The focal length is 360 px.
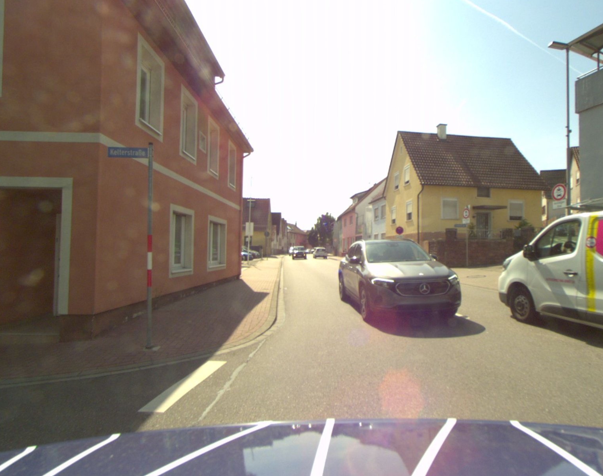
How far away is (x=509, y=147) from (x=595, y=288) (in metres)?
26.7

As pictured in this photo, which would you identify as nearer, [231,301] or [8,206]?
[8,206]

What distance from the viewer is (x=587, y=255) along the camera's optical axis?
15.7ft

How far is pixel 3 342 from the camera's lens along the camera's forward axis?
622 cm

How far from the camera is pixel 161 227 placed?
8.20 m

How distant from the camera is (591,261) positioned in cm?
467

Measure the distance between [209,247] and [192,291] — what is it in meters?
2.86

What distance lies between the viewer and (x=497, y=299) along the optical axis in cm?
1024

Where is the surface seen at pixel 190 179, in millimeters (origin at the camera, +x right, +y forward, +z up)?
(-2872, 9842, 1550)

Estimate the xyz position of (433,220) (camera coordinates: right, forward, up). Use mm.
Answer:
(8647, 22590, 1114)

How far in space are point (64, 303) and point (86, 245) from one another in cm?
92

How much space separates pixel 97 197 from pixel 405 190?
77.2ft

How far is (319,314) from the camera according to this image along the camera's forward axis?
8562mm

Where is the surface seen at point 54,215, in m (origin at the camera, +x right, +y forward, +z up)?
(-3.35, 5.24, 0.31)

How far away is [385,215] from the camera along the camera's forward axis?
107 ft

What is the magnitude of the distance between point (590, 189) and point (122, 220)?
13.7 metres

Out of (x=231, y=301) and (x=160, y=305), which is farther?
(x=231, y=301)

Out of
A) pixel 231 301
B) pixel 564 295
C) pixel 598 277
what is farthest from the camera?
pixel 231 301

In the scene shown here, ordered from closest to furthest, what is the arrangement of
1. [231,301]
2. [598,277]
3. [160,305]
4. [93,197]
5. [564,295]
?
[598,277] < [564,295] < [93,197] < [160,305] < [231,301]

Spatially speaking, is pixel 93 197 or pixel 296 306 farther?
pixel 296 306

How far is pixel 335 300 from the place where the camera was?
410 inches

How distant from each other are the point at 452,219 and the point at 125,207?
69.6ft

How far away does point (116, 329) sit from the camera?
659 cm
